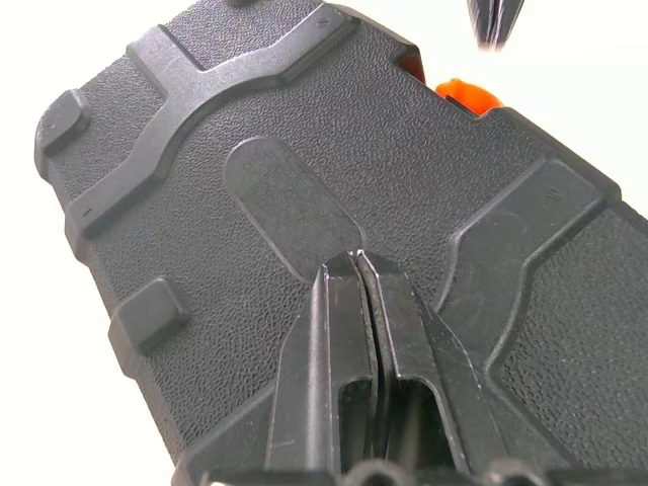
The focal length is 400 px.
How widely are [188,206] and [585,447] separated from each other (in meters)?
0.133

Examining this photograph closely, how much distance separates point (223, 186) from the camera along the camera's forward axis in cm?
14.1

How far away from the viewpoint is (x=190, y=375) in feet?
0.377

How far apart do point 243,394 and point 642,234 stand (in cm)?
11.4

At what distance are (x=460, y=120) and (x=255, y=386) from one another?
0.332 ft

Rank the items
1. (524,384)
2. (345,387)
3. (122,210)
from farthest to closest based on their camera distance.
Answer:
(122,210) > (524,384) > (345,387)

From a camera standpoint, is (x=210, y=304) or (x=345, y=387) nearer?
(x=345, y=387)

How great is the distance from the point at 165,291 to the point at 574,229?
121 millimetres

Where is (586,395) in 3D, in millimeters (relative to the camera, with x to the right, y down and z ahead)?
(62, 35, 93)

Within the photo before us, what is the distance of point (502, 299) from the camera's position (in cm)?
10.3

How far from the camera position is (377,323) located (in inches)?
2.69

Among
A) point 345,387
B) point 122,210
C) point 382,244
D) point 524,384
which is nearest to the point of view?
point 345,387

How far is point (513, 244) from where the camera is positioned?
0.354ft

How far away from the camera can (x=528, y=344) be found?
99 mm

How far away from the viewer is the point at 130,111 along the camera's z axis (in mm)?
175

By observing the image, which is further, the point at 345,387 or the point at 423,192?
the point at 423,192

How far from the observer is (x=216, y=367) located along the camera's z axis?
0.114 metres

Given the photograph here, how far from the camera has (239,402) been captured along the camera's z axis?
0.356ft

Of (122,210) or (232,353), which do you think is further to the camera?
(122,210)

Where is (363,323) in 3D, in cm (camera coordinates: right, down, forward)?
(0.7, 1.3, 6.6)

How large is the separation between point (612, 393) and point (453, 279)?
0.044 metres

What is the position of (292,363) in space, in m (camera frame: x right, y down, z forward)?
(-0.005, 0.018, 0.063)
